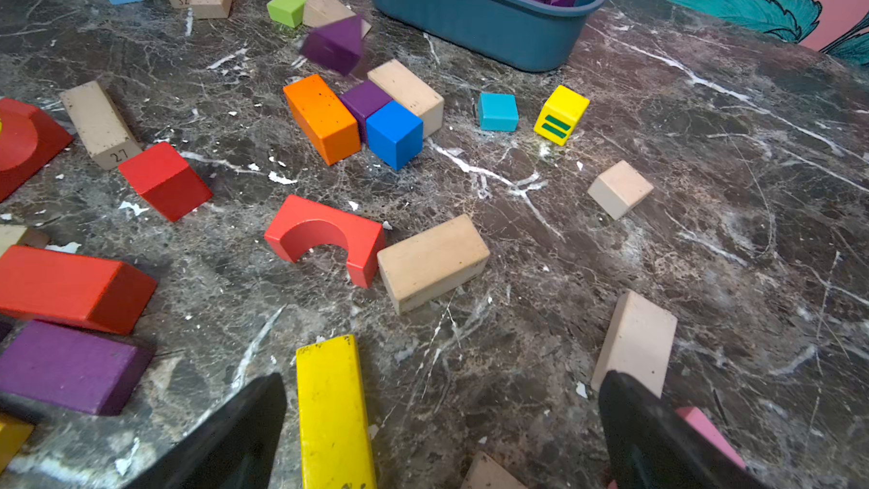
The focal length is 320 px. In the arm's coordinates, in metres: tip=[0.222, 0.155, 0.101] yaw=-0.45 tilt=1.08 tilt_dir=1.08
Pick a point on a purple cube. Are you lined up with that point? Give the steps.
Purple cube: pixel (60, 366)
Where the gripper would land if lowered straight down: (422, 421)
Offset right in the image ≈ -0.176 m
Offset up in the image ≈ 0.016 m
Image right, in the arm's axes = (cos(yaw), sin(yaw)) = (cos(-0.45), sin(-0.45)) = (0.900, -0.435)
Image up, in the arm's axes = (-sin(yaw), cos(yaw)) = (0.435, 0.900)
Move = offset right × image right + offset up × image up = -0.176 × (0.900, -0.435) + 0.016 × (0.435, 0.900) = (-0.151, 0.091) m
Goal = tip + move = (0.222, 0.155) + (-0.151, 0.091) = (0.071, 0.246) m
Distance to move = √((-0.151)² + 0.091²) = 0.176 m
Lined up (within 0.02 m)? 0.176 ≥ 0.02, so no
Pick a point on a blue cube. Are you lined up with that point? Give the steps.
Blue cube: pixel (394, 127)
Where the gripper would land if lowered straight down: (422, 421)
Offset right in the image ≈ -0.029 m
Offset up in the image ≈ 0.165 m
Image right, in the arm's axes = (cos(yaw), sin(yaw)) = (cos(-0.45), sin(-0.45)) = (0.900, -0.435)
Image up, in the arm's axes = (-sin(yaw), cos(yaw)) = (0.435, 0.900)
Move = offset right × image right + offset up × image up = -0.029 × (0.900, -0.435) + 0.165 × (0.435, 0.900) = (0.046, 0.161) m
Goal = tip + move = (0.222, 0.155) + (0.046, 0.161) = (0.268, 0.316) m
Distance to move = √(0.046² + 0.161²) = 0.167 m
Lined up (within 0.02 m)? 0.167 ≥ 0.02, so no
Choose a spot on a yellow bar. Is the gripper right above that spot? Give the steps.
Yellow bar: pixel (330, 386)
Where the gripper would land if lowered straight down: (422, 421)
Offset right in the image ≈ -0.047 m
Offset up in the image ≈ 0.012 m
Image right, in the arm's axes = (cos(yaw), sin(yaw)) = (cos(-0.45), sin(-0.45)) = (0.900, -0.435)
Image up, in the arm's axes = (-sin(yaw), cos(yaw)) = (0.435, 0.900)
Move = offset right × image right + offset up × image up = -0.047 × (0.900, -0.435) + 0.012 × (0.435, 0.900) = (-0.037, 0.031) m
Goal = tip + move = (0.222, 0.155) + (-0.037, 0.031) = (0.185, 0.186) m
Distance to move = √((-0.037)² + 0.031²) = 0.048 m
Lined up (within 0.02 m)? 0.048 ≥ 0.02, so no
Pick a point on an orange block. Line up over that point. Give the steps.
Orange block: pixel (323, 117)
Where the gripper would land if lowered straight down: (422, 421)
Offset right in the image ≈ -0.080 m
Offset up in the image ≈ 0.169 m
Image right, in the arm's axes = (cos(yaw), sin(yaw)) = (cos(-0.45), sin(-0.45)) = (0.900, -0.435)
Image up, in the arm's axes = (-sin(yaw), cos(yaw)) = (0.435, 0.900)
Move = offset right × image right + offset up × image up = -0.080 × (0.900, -0.435) + 0.169 × (0.435, 0.900) = (0.002, 0.187) m
Goal = tip + move = (0.222, 0.155) + (0.002, 0.187) = (0.224, 0.342) m
Distance to move = √(0.002² + 0.187²) = 0.187 m
Lined up before the move (within 0.02 m)? 0.187 ≥ 0.02, so no
